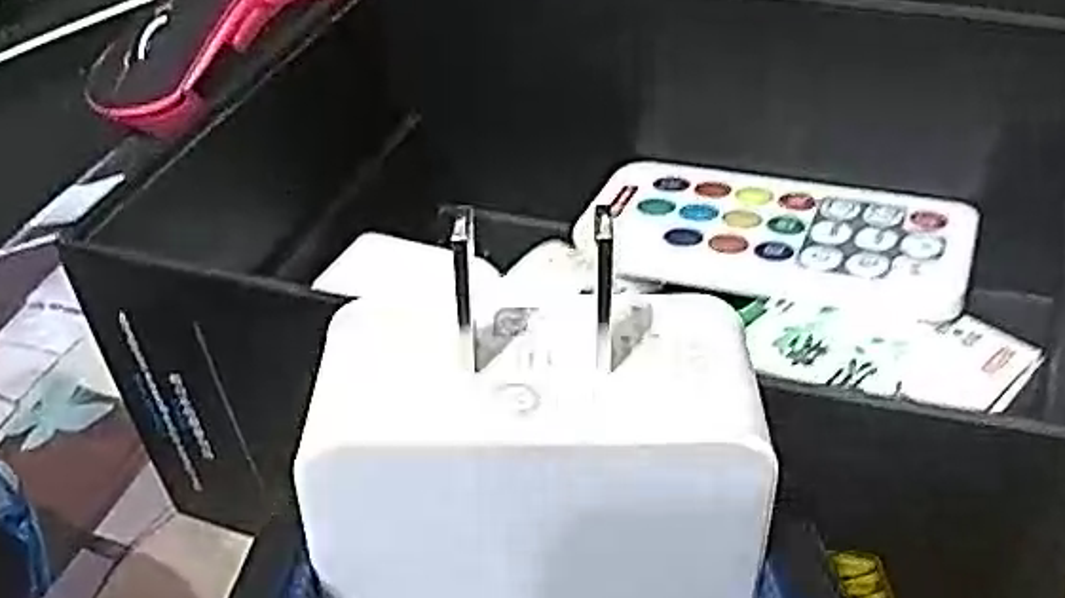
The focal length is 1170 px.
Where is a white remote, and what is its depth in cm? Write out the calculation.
Location: (722, 230)
Edges: (611, 213), (971, 267)
Span in the image = √((971 - 611)² + (267 - 213)²) = 364 px
Real span ≈ 7.9 cm
Distance = focal length · real span / span in the image = 1170 · 7.9 / 364 = 25.4 cm
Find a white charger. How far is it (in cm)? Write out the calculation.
Location: (532, 496)
Edges: (294, 467), (763, 552)
Span in the image = √((763 - 294)² + (552 - 467)²) = 477 px
Real span ≈ 4.4 cm
Distance = focal length · real span / span in the image = 1170 · 4.4 / 477 = 10.8 cm
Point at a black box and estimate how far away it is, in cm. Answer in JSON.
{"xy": [437, 93], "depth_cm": 28.7}
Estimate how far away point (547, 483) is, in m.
0.099
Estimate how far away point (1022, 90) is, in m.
0.224
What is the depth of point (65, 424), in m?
0.267
